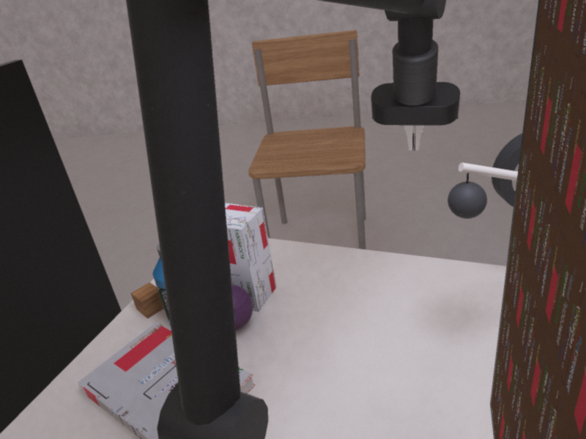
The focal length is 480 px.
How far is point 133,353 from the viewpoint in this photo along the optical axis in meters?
0.678

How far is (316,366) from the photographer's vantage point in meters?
0.642

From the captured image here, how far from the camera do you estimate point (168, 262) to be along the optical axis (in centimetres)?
30.2

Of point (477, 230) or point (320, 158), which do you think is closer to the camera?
point (320, 158)

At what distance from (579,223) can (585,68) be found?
0.186ft

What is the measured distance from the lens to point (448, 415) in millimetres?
556

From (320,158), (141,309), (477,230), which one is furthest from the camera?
(477,230)

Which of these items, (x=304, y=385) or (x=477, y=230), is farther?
(x=477, y=230)

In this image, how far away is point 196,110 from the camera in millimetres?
269

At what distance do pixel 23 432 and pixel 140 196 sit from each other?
2.322 meters

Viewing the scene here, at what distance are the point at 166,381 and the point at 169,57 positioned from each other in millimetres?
485

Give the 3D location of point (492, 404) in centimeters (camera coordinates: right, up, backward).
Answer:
(16.7, -15.5, -40.5)

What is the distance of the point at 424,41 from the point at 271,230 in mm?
1751

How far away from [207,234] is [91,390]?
45.0 centimetres

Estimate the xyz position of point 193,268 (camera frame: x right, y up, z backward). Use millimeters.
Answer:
(-61, -30, -297)

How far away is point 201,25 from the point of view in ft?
0.853

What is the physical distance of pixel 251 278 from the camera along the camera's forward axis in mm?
718

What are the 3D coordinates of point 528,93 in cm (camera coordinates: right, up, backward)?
(13.8, 7.4, -28.3)

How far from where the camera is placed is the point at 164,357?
66.5 cm

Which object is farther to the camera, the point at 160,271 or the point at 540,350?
the point at 160,271

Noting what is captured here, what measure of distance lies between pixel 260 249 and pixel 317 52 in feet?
4.598

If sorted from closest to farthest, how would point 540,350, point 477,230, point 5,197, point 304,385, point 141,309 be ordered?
1. point 540,350
2. point 304,385
3. point 141,309
4. point 5,197
5. point 477,230

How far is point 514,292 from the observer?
31.2 cm
